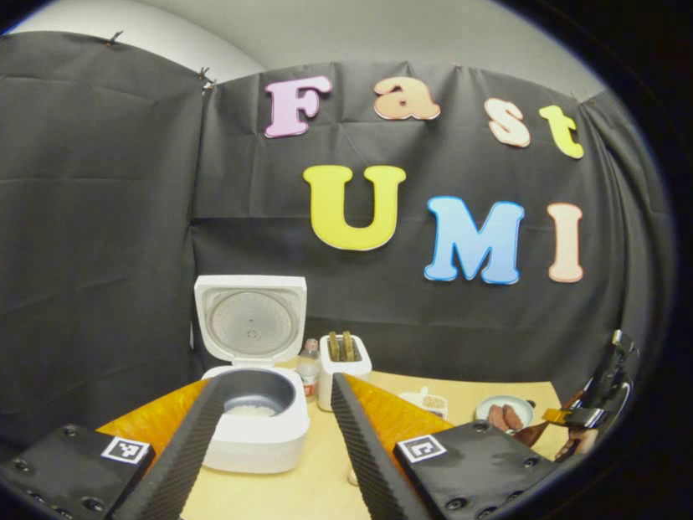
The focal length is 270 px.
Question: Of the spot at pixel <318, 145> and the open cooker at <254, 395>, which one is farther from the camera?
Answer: the spot at pixel <318, 145>

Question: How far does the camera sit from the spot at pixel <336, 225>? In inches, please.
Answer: 39.0 inches

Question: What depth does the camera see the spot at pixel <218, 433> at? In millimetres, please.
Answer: 340 millimetres

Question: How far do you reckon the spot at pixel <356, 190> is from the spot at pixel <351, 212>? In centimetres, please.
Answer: 9.6 centimetres

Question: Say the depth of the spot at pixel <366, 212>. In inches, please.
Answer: 38.6 inches

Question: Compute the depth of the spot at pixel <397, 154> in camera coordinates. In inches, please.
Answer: 36.8 inches

